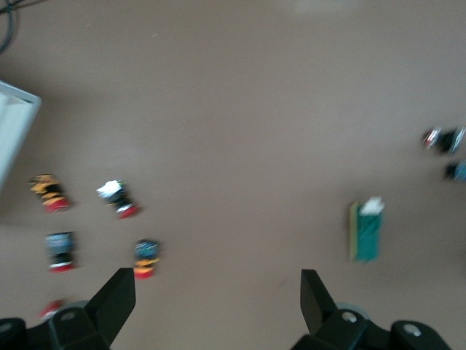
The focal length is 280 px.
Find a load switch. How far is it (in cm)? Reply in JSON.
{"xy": [365, 230], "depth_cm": 58.9}
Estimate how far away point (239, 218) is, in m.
0.613
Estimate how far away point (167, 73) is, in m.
0.592
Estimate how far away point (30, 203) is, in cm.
58.8
